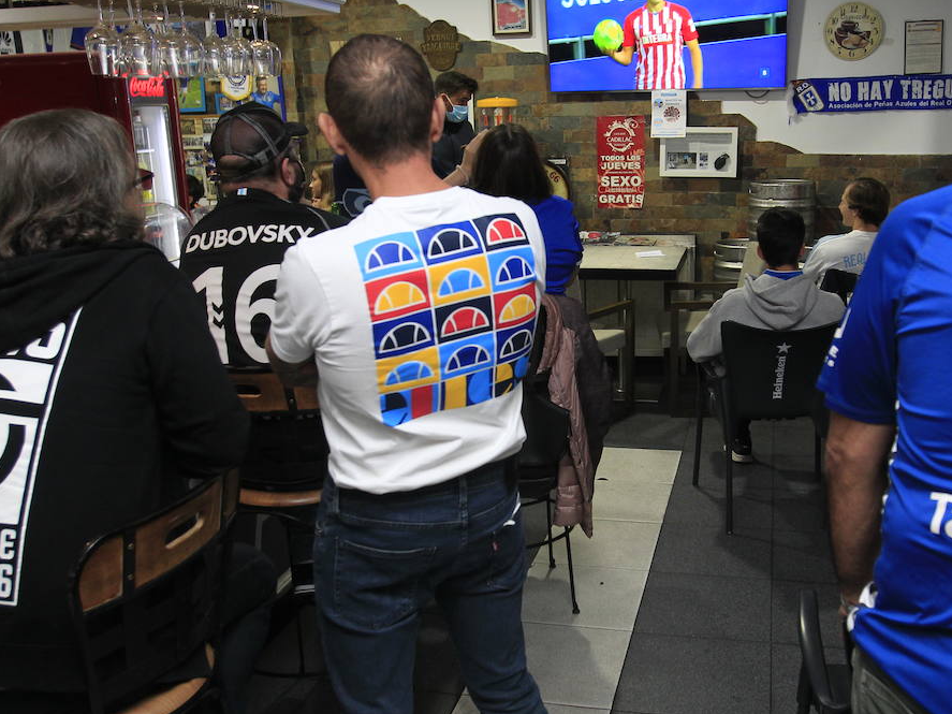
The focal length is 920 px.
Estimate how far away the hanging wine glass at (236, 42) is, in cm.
304.1
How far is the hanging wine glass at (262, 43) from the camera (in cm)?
309.8
